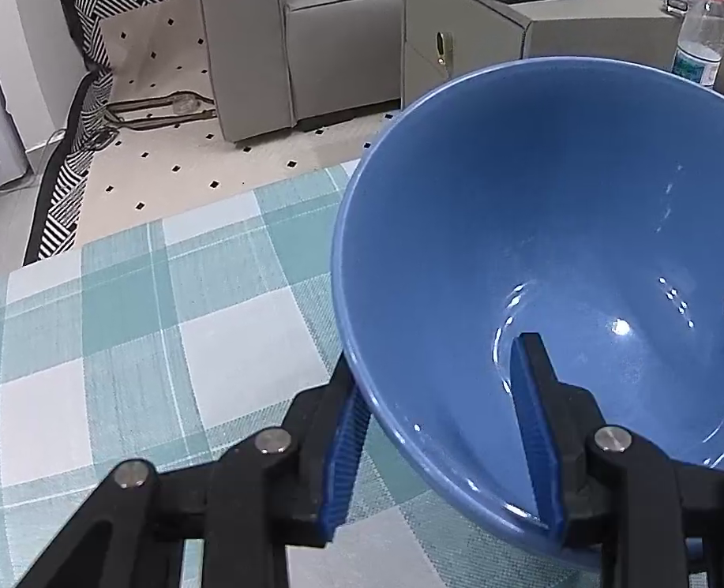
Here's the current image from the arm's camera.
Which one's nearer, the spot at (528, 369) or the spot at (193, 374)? The spot at (528, 369)
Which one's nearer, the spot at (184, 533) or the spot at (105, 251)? The spot at (184, 533)
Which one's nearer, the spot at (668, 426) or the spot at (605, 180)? The spot at (668, 426)
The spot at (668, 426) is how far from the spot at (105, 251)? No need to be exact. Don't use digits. Thirty-seven centimetres
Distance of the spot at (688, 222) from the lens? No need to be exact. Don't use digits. Sixteen centimetres
